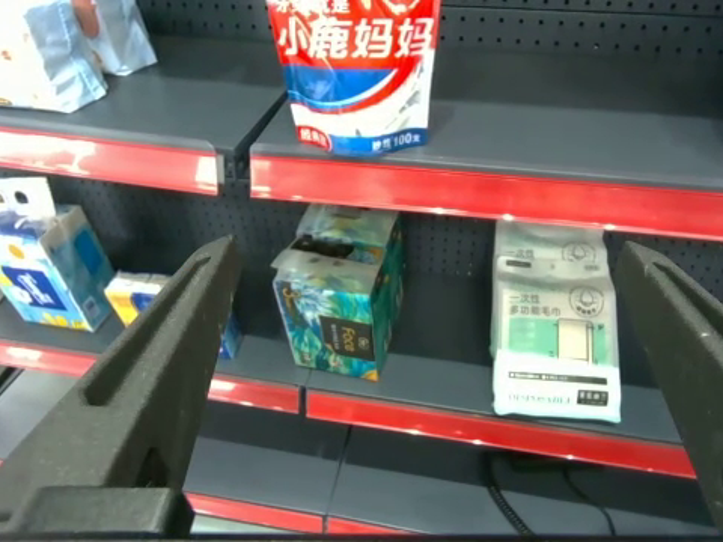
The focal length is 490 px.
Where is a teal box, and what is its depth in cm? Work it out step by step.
Pixel: (41, 256)
Opposite edges: (16, 212), (76, 328)
Span in the image = sqrt((76 - 16)^2 + (328 - 212)^2) = 131 px
Real span: about 19.3 cm
Depth = focal length * real span / span in the image = 490 * 19.3 / 131 = 72.2 cm
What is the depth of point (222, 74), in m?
0.58
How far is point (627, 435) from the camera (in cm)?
67.4
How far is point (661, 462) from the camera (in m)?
0.67
